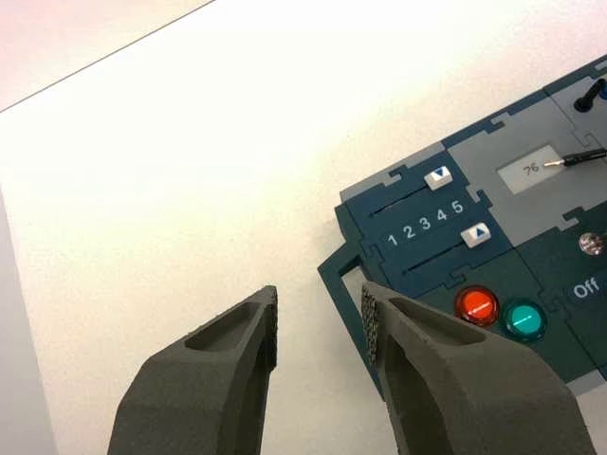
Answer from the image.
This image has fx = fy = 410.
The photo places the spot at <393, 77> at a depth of 487 mm.
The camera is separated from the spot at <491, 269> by 324 mm.
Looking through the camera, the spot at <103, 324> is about 459 mm away.
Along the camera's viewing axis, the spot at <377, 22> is 514 mm out.
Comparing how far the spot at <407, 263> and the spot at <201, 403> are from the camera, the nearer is the spot at <201, 403>.
